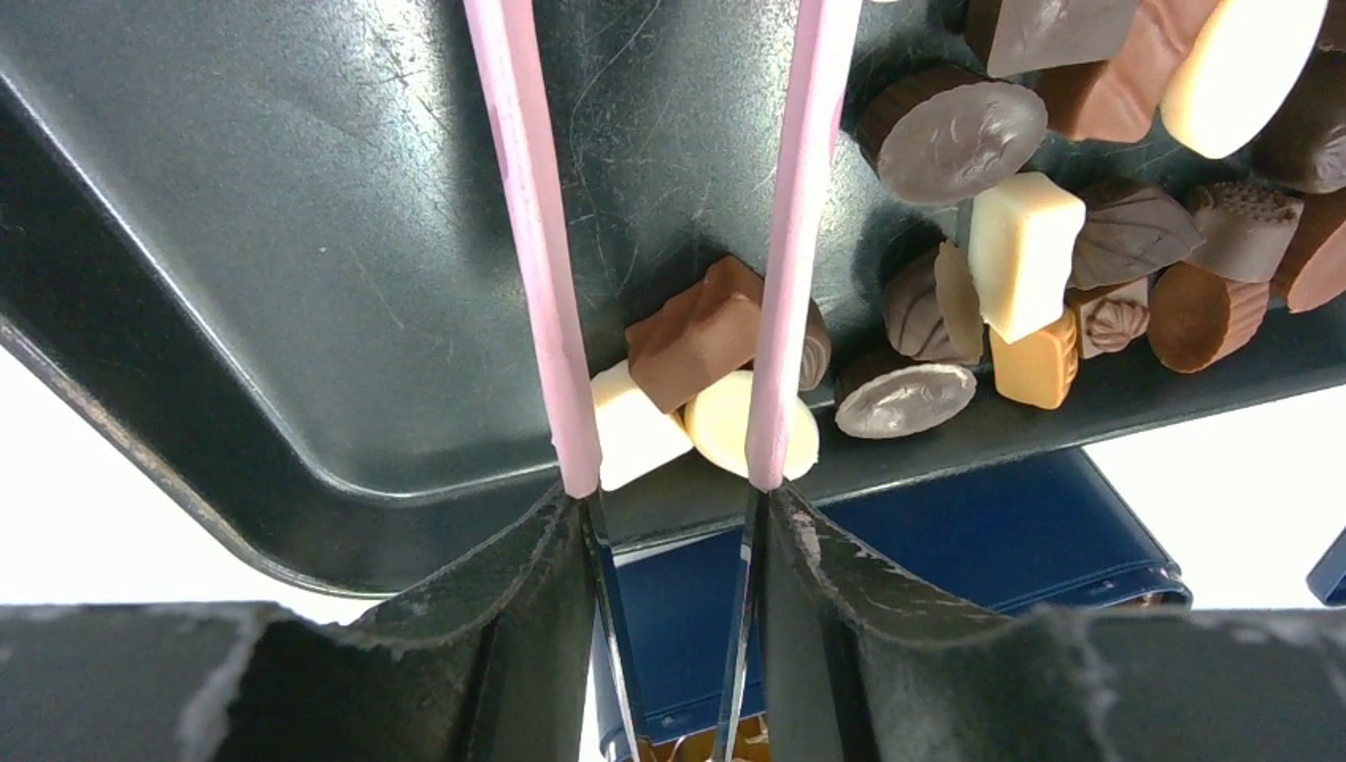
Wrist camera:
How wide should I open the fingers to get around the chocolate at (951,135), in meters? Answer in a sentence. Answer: The chocolate at (951,135) measures 0.032 meters across.
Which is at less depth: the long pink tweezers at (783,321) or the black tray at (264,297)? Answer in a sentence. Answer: Of the long pink tweezers at (783,321) and the black tray at (264,297), the camera is closer to the long pink tweezers.
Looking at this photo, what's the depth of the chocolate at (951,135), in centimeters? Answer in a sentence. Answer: The chocolate at (951,135) sits 13.0 centimeters from the camera.
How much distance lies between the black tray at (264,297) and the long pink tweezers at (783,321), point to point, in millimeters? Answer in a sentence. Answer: The Euclidean distance from the black tray at (264,297) to the long pink tweezers at (783,321) measures 116 millimeters.
